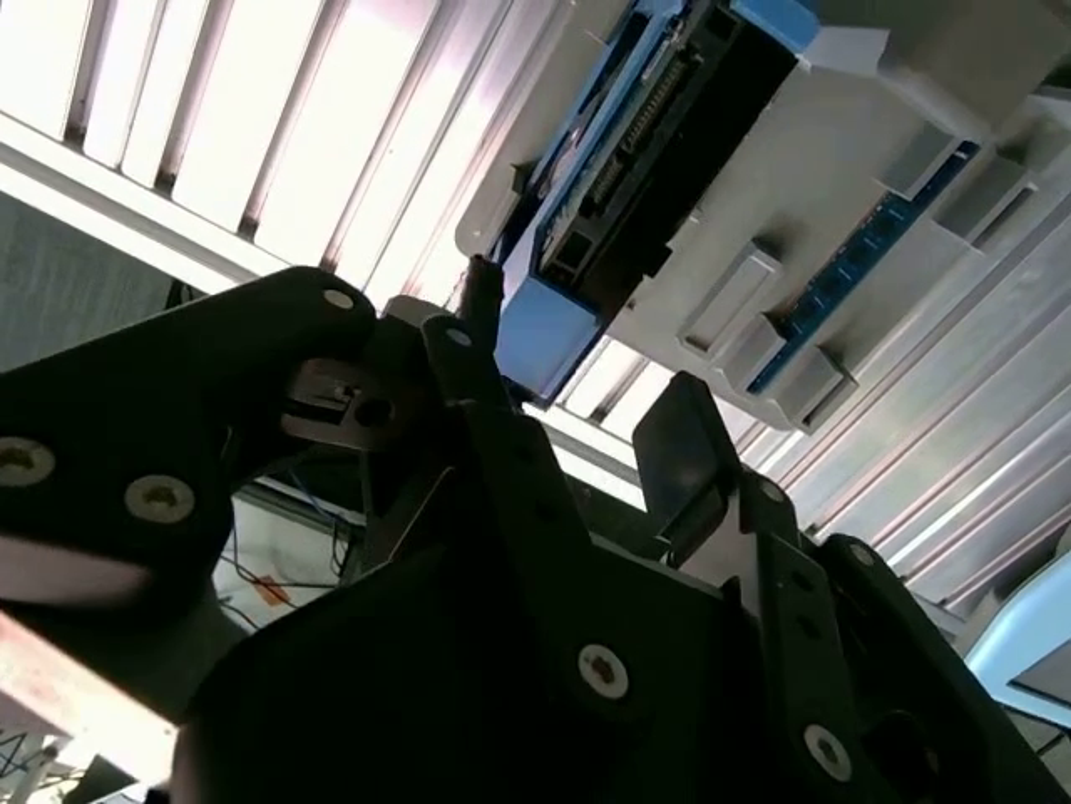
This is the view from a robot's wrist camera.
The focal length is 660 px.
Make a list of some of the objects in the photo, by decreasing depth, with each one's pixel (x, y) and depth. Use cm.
blue circuit board: [894, 215], 27.9 cm
blue black hard drive: [676, 86], 13.7 cm

